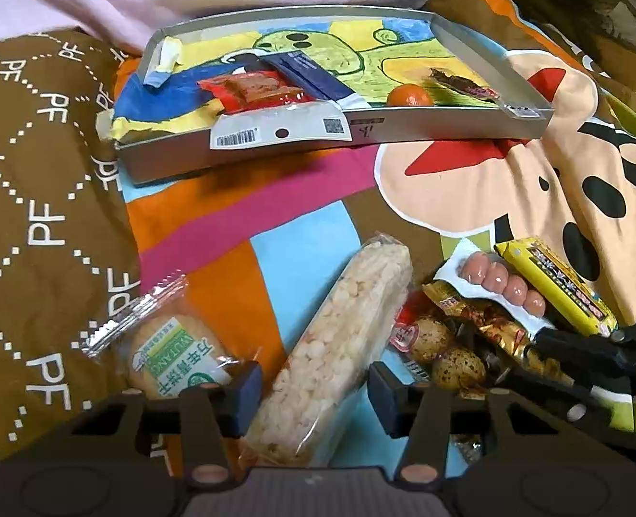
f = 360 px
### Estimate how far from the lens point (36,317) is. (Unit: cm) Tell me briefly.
The distance between the lens and point (36,317) is 15.4 cm.

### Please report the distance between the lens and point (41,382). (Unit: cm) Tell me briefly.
Looking through the camera, point (41,382) is about 13.8 cm away.

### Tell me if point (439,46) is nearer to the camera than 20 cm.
Nope.

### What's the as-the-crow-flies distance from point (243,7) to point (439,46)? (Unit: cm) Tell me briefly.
The 3D distance between point (243,7) and point (439,46) comes to 24.1 cm.

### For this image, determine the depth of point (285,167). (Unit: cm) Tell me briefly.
The depth at point (285,167) is 23.6 cm.

